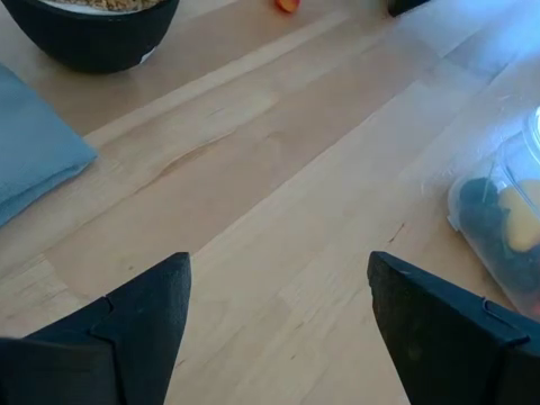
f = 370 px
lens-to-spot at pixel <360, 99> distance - 31 cm
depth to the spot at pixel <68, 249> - 18 cm
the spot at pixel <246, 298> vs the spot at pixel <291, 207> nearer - the spot at pixel <246, 298>
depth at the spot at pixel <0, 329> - 16 cm
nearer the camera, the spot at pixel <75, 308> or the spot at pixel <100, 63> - the spot at pixel <75, 308>
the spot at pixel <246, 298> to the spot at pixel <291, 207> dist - 7 cm
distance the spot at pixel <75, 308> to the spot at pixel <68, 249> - 3 cm
